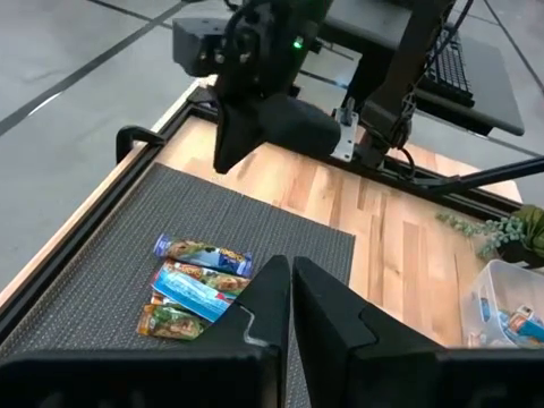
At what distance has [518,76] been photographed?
3.857 m

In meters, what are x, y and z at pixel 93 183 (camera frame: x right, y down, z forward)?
(-0.802, -0.094, 1.608)

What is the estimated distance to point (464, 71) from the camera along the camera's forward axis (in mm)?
1008

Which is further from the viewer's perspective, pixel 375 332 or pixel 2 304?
pixel 2 304

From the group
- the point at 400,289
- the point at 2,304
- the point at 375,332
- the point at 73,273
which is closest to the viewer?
the point at 375,332

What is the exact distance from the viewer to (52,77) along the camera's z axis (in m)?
2.081

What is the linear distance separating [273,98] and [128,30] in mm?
2883

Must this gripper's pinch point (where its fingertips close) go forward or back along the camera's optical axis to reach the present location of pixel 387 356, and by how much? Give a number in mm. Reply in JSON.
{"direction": "back", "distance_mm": 62}

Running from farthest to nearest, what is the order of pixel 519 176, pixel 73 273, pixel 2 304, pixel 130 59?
pixel 130 59 > pixel 519 176 > pixel 73 273 > pixel 2 304

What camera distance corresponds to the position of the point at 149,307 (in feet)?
1.343

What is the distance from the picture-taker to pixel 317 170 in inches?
27.88

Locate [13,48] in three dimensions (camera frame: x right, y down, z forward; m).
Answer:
(-1.600, -0.962, 2.184)

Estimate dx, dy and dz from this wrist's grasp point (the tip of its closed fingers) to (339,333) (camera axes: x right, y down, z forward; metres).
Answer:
(0.006, 0.002, -0.047)

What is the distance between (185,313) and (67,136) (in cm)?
170.5

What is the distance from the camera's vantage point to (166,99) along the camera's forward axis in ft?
7.193

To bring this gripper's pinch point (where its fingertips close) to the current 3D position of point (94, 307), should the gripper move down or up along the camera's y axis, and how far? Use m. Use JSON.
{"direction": "down", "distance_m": 0.103}

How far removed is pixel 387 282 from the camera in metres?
0.561

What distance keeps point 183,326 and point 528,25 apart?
672.7 cm

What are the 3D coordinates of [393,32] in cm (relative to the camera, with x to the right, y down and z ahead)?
(30.2, -42.8, 92.7)

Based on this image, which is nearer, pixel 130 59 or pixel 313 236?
pixel 313 236

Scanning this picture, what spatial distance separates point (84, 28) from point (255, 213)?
2.654 meters

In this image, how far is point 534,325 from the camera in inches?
20.21

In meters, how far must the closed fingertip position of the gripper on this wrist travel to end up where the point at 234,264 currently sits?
0.386

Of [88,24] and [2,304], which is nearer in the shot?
[2,304]

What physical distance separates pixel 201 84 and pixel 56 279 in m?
0.503

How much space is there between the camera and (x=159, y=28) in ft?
9.178

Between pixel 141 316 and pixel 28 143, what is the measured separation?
168.0 centimetres
